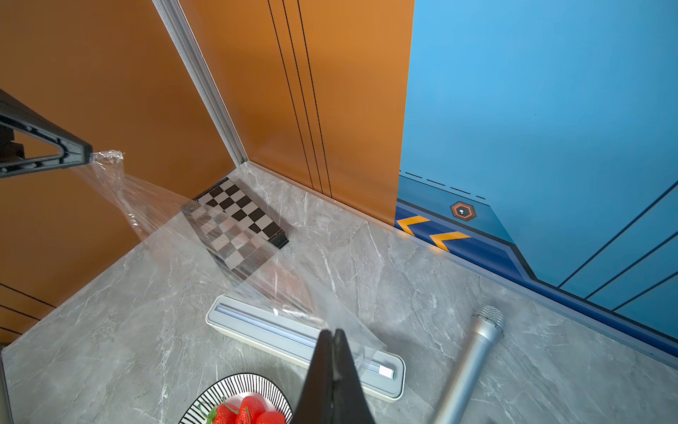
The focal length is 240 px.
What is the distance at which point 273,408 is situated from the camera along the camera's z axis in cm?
38.1

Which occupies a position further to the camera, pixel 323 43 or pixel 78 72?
pixel 78 72

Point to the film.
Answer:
(219, 234)

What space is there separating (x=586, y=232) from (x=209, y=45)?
2.880ft

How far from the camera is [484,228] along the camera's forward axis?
464 mm

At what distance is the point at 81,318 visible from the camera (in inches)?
21.64

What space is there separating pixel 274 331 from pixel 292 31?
1.701ft

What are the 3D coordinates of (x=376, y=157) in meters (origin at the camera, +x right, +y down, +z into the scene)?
(0.098, -0.101, 0.522)

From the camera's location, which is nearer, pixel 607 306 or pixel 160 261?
pixel 607 306

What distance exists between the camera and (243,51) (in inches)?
22.25

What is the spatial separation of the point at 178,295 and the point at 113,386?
0.172m

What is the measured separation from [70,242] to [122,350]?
11.94 inches

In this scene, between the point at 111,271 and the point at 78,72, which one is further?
the point at 111,271

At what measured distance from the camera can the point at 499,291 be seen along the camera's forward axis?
18.45 inches

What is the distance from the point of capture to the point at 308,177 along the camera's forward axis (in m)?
0.734

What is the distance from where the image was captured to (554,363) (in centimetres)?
38.6

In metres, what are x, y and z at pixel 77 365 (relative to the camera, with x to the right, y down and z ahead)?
(-0.516, 0.300, 0.481)

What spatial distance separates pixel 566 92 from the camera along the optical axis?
27.8 cm
